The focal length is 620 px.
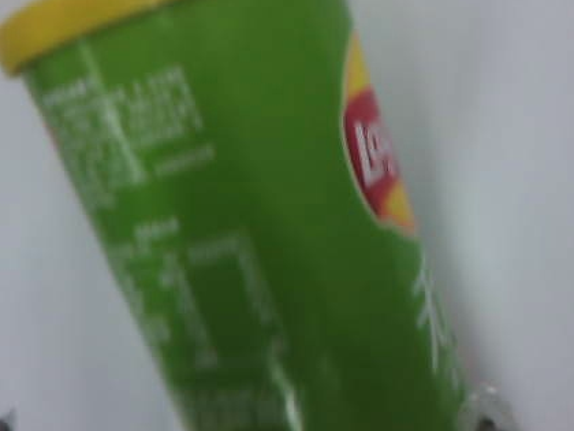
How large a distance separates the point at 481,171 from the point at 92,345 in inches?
4.96

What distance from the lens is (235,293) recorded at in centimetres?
10.5

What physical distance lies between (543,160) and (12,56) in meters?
0.132

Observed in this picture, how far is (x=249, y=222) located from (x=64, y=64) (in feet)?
0.127

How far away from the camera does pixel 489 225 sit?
174 millimetres

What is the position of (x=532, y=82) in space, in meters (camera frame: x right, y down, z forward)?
(0.065, -0.035, 0.163)

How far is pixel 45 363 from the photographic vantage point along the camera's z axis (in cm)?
19.5

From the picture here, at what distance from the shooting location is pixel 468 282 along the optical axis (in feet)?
0.586

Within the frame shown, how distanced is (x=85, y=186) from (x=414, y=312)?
6.4cm

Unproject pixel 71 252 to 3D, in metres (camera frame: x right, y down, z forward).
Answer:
(-0.063, 0.011, 0.184)

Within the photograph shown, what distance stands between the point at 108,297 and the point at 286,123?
0.109 meters

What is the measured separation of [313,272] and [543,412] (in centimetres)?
11.9

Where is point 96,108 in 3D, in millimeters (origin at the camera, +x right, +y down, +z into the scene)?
(-31, -17, 100)

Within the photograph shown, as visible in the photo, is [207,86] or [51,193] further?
[51,193]

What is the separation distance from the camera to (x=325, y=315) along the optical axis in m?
0.107

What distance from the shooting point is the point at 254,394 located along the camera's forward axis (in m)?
0.110

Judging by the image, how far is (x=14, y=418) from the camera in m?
0.202

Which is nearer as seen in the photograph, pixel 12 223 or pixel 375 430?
pixel 375 430

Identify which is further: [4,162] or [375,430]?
[4,162]

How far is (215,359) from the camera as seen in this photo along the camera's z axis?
11.0cm

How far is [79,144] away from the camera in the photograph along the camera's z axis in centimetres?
10.4
